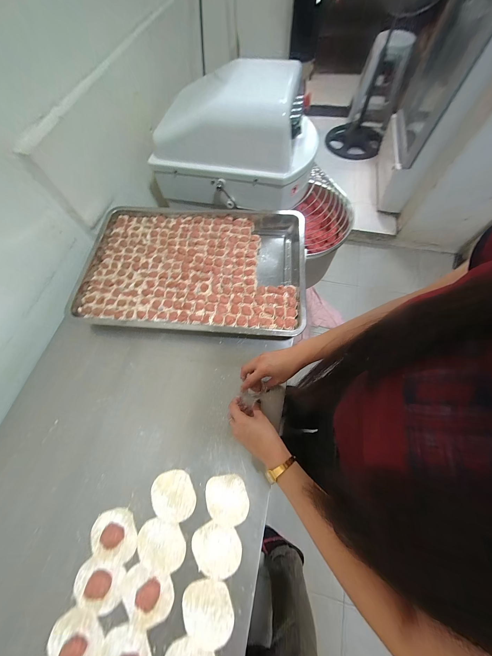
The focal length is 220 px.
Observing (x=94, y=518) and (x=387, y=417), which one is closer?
(x=387, y=417)

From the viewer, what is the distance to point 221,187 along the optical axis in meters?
0.716

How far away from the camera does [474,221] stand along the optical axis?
1.298 metres

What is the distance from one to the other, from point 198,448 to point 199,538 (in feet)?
0.474

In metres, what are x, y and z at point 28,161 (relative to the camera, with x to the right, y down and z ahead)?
(-0.479, -0.367, 0.479)

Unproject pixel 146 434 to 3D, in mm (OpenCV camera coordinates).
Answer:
(-213, 227, 472)

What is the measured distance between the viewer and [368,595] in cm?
23.1

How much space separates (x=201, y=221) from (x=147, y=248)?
179 millimetres

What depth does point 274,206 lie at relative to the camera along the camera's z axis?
0.780 meters

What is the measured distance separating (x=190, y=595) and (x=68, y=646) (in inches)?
7.79

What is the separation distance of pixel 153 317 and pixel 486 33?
5.102ft

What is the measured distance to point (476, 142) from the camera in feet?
3.249

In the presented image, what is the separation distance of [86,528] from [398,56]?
2918mm

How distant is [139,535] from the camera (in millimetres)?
406

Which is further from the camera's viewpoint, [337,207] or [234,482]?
[337,207]

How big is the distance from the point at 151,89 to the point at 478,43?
144.0 centimetres

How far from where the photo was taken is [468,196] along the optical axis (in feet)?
3.923

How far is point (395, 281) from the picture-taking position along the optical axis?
1686 mm

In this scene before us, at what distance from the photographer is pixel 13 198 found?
0.482m

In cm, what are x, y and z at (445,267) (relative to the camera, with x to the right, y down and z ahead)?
(138.7, -42.1, 153.2)

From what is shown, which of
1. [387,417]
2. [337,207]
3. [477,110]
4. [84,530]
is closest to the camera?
[387,417]

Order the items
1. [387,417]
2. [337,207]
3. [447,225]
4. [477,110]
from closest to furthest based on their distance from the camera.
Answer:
[387,417], [337,207], [477,110], [447,225]

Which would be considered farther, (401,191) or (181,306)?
(401,191)
